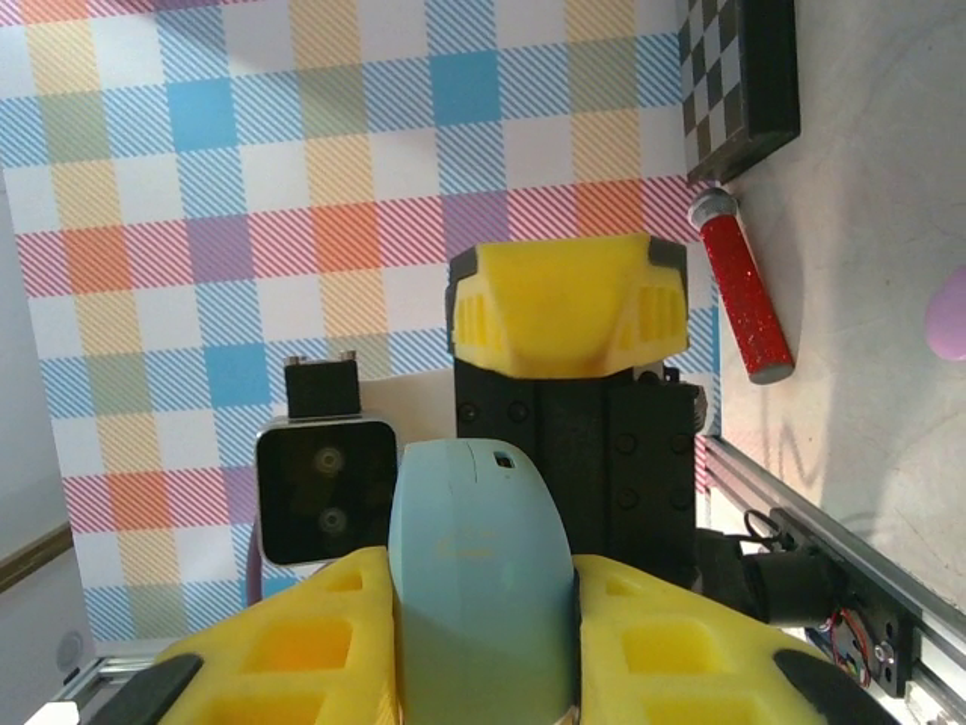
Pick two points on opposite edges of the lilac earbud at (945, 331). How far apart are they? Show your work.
Physical span ≈ 4.1 cm
Endpoints: (945, 283), (945, 358)
Span in the image = 358 − 283 = 75 px
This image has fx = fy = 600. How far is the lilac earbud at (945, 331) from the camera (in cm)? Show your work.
Distance from the camera = focal length × physical span / span in the image = 600 × 4.1 / 75 = 32.8 cm
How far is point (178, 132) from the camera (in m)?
0.784
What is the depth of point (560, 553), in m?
0.084
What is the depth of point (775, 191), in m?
0.561
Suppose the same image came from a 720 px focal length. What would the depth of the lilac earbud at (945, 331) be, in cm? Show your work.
Distance from the camera = focal length × physical span / span in the image = 720 × 4.1 / 75 = 39.4 cm
